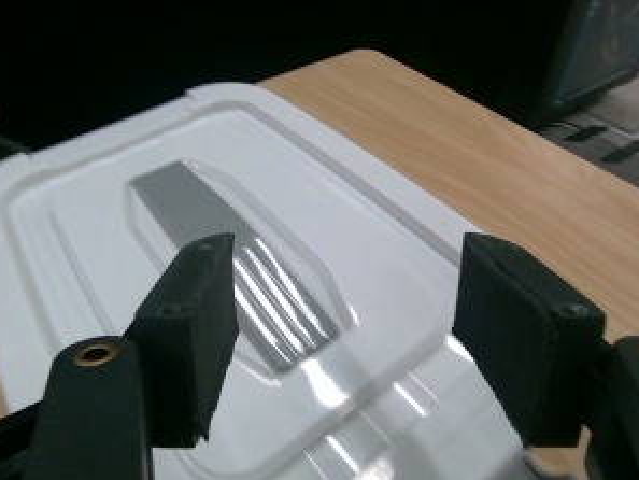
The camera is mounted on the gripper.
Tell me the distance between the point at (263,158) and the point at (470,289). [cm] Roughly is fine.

17 centimeters

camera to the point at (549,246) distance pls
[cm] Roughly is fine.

36 centimeters

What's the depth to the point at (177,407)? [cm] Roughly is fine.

7 centimeters

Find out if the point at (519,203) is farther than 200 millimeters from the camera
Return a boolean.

true

